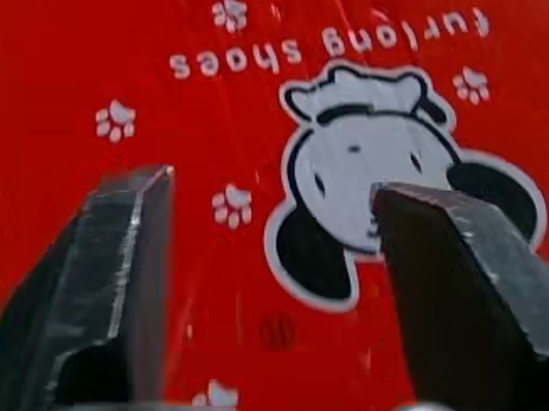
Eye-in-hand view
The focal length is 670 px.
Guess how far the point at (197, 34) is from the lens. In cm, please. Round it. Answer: 18 cm
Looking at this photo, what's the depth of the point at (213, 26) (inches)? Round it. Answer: 7 in
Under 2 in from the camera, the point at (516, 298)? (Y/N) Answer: N
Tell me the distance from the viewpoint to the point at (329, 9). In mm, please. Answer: 185 mm
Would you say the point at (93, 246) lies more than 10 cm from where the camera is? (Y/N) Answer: N
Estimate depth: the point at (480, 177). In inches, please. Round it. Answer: 7 in
